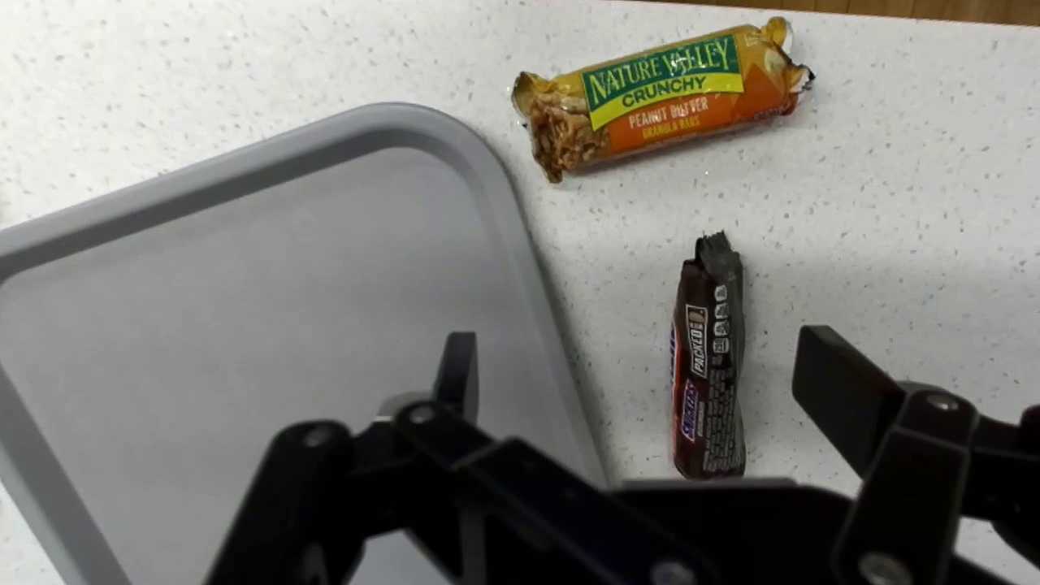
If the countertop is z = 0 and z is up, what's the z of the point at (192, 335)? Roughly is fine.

0mm.

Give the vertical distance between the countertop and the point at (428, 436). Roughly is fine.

199mm.

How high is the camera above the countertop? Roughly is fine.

294mm.

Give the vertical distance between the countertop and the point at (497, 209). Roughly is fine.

17mm.

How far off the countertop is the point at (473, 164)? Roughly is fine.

18mm.

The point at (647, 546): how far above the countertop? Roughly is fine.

232mm.

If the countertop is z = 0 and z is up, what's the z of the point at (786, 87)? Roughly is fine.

24mm.

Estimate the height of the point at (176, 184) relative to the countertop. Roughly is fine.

18mm.

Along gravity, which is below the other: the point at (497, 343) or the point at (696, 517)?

The point at (497, 343).

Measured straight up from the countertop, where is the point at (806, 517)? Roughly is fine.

219mm.

